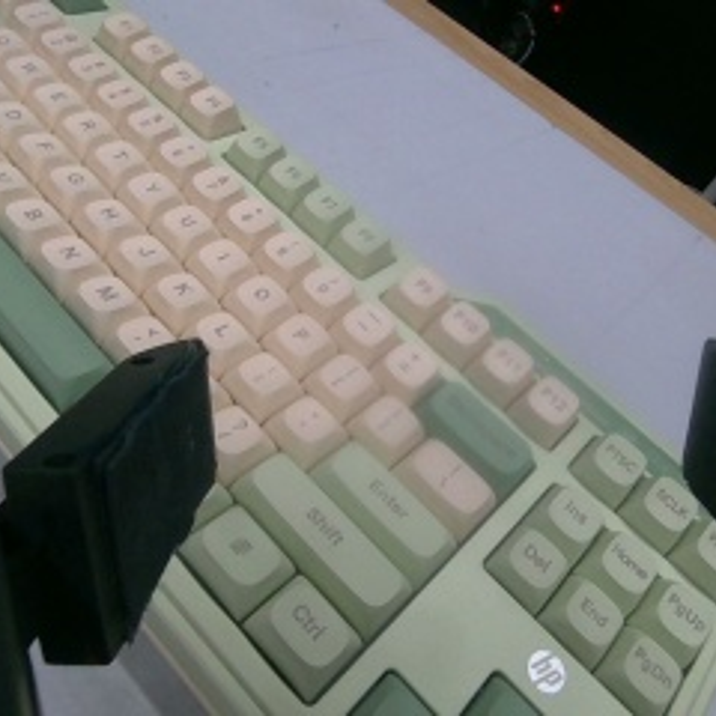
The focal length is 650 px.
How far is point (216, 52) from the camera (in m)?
0.35
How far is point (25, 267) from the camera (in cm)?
18.5
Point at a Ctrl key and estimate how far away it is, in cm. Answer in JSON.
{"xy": [299, 633], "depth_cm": 14.3}
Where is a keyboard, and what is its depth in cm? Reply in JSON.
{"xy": [457, 556], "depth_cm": 17.4}
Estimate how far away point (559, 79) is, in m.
1.76
